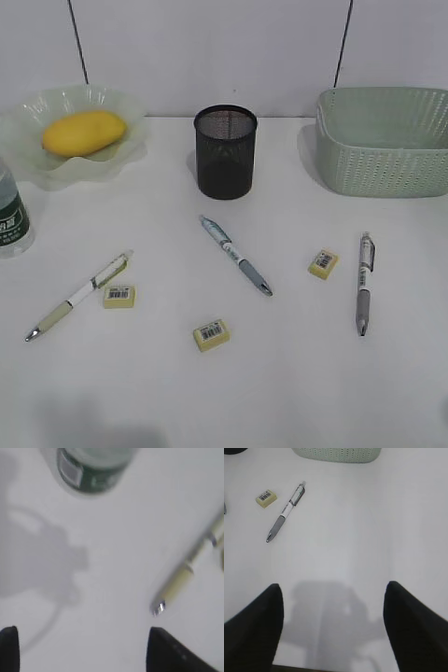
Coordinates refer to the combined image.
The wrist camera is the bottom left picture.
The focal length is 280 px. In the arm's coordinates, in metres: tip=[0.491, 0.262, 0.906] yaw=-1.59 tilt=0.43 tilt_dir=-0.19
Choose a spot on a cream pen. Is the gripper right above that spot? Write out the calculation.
Cream pen: pixel (197, 555)
Spot straight below the gripper: (68, 619)
Gap right in the picture ~ 0.117 m
Gap up in the picture ~ 0.059 m
Picture right, in the arm's axes = (cos(yaw), sin(yaw)) = (cos(-1.59), sin(-1.59)) = (-0.019, -1.000)
Picture up, in the arm's axes = (-sin(yaw), cos(yaw)) = (1.000, -0.019)
Move = gap right * picture right + gap up * picture up = 0.117 * (-0.019, -1.000) + 0.059 * (1.000, -0.019) = (0.057, -0.118) m
Target = tip + move = (0.491, 0.262) + (0.057, -0.118) = (0.548, 0.144) m
Length of the move = sqrt(0.057**2 + (-0.118)**2) = 0.131 m
Lined up (within 0.02 m)? 0.131 >= 0.02, so no
